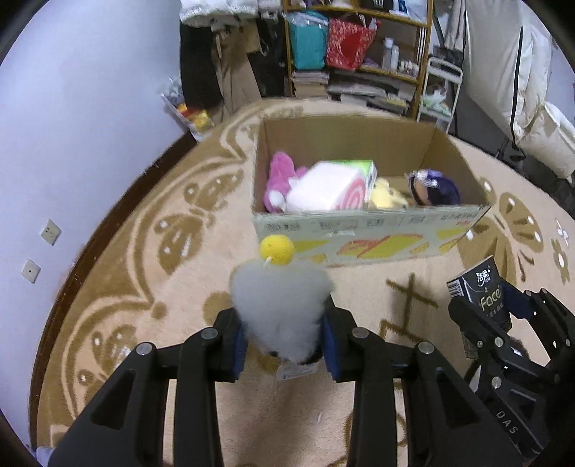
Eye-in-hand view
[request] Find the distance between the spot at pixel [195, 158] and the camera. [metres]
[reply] 0.409
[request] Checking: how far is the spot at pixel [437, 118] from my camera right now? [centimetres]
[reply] 81.7
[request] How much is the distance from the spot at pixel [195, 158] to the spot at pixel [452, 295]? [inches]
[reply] 18.2
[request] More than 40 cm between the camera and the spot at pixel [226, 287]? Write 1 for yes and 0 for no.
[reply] 0
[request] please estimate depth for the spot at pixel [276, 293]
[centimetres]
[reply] 9.3
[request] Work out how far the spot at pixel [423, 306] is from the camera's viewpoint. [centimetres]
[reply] 21.1
